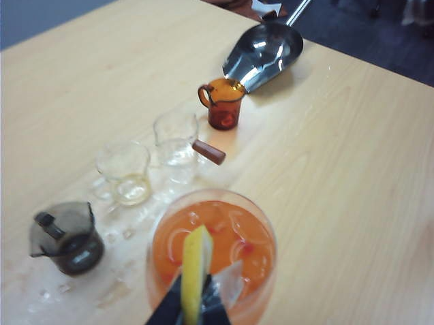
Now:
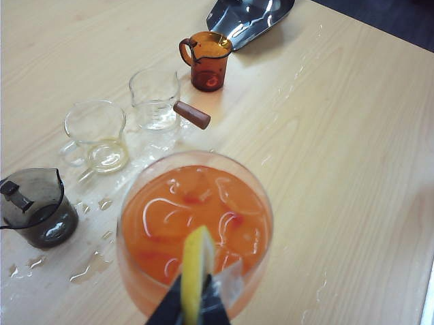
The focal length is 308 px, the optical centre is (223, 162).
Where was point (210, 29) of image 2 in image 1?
[226, 74]
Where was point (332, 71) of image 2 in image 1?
[340, 109]
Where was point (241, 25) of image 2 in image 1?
[254, 70]
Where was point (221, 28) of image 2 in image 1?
[235, 74]
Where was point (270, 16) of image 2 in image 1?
[280, 60]
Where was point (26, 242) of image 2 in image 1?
[57, 269]
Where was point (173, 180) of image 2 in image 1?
[193, 213]
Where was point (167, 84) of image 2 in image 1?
[187, 125]
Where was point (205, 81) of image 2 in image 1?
[221, 121]
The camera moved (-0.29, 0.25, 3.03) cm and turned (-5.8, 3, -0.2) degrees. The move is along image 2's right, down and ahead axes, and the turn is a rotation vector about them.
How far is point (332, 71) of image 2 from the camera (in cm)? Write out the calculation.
Match in image 1: (340, 109)
Lens distortion: small
Corrected for the turn = (340, 109) rotated by (5.8, -3, 0.2) degrees = (325, 78)
Disparity in x = 325 − 332 = -7 px, too small to triangulate
Estimated depth ≈ 51.0 cm
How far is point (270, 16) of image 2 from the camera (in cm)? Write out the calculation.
Match in image 1: (280, 60)
Lens distortion: small
Corrected for the turn = (280, 60) rotated by (5.8, -3, 0.2) degrees = (266, 25)
Disparity in y = 25 − 16 = 9 px, too small to triangulate
Estimated depth ≈ 54.1 cm
